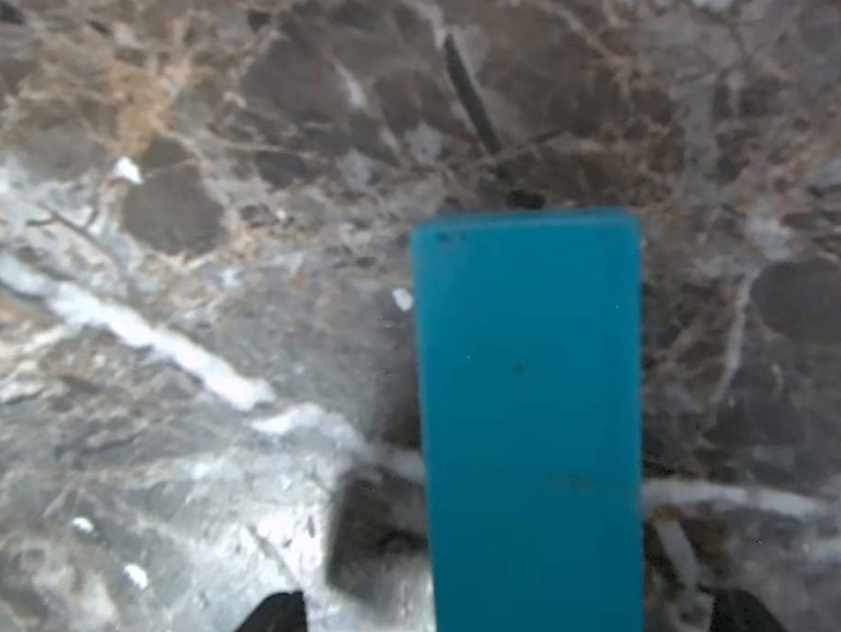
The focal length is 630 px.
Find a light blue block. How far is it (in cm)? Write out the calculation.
Position in the image: (524, 282)
Endpoints: (430, 510), (640, 508)
Size in the image = √((640 − 430)² + (510 − 508)²) = 210 px
True size ≈ 2.8 cm
Distance from the camera = focal length × true size ÷ size in the image = 630 × 2.8 ÷ 210 = 8.4 cm
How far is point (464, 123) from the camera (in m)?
0.09
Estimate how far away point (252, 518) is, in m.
0.10
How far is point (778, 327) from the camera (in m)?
0.09
